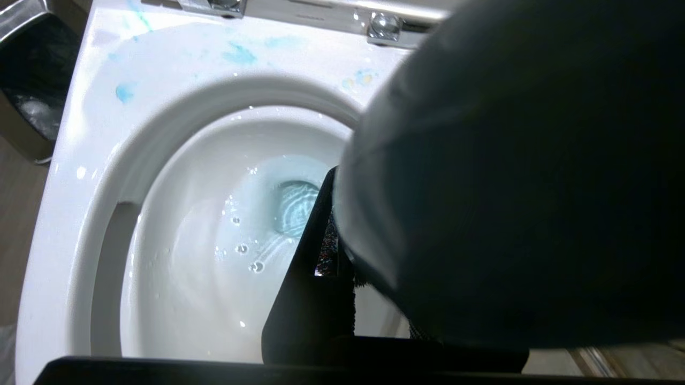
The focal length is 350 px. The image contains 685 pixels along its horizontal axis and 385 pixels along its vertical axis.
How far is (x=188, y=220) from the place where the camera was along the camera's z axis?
1.330ft

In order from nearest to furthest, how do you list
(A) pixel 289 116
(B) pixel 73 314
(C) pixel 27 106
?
(B) pixel 73 314 → (A) pixel 289 116 → (C) pixel 27 106

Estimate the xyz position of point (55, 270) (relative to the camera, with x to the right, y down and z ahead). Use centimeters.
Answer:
(-24.0, 6.6, 28.5)

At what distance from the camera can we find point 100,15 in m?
0.321

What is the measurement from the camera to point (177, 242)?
1.309ft

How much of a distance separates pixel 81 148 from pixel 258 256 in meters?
0.230

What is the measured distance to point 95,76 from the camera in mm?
312

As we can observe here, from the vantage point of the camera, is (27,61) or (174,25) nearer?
(174,25)

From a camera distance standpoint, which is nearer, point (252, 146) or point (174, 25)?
point (174, 25)

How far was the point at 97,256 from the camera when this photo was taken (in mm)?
307

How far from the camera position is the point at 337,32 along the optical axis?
1.012ft

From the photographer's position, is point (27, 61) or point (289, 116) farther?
point (27, 61)

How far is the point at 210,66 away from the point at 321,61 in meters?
0.101

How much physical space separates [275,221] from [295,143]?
0.406 ft

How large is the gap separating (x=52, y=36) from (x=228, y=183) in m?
0.368

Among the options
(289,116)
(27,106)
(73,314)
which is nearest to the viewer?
(73,314)

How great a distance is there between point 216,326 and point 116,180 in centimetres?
20.4

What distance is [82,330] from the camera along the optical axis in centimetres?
29.0

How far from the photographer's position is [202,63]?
313mm

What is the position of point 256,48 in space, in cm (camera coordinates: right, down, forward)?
(-7.9, -13.0, 31.3)

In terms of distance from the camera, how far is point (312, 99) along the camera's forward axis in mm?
338

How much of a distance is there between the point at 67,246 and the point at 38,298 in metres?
0.046

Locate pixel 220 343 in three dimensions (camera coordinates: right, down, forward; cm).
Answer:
(-14.4, 17.8, 40.3)
